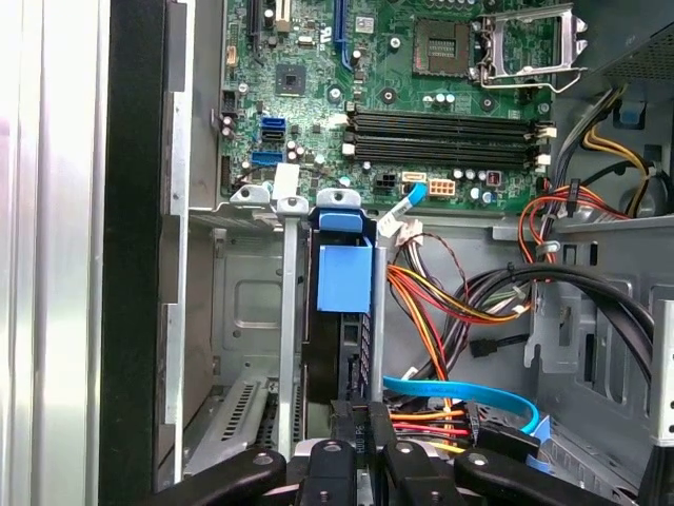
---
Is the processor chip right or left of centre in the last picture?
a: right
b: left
a
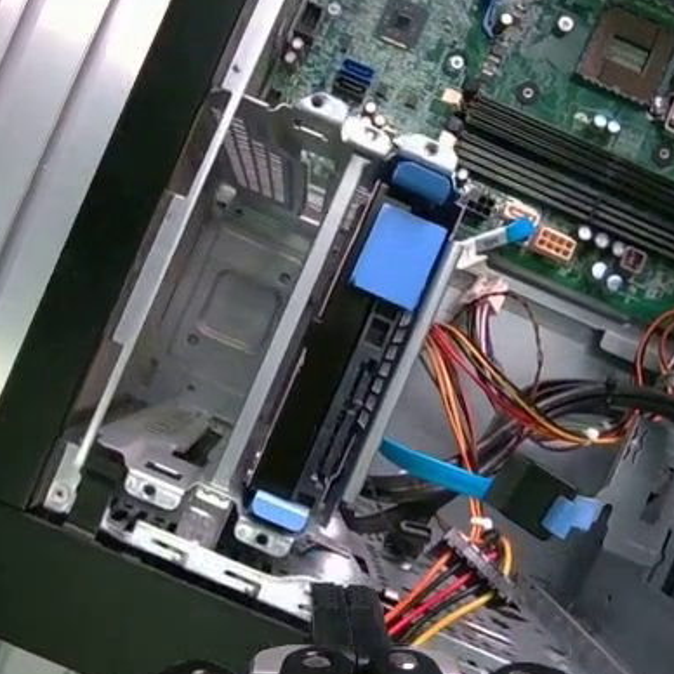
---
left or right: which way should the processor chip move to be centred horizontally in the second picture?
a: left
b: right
a
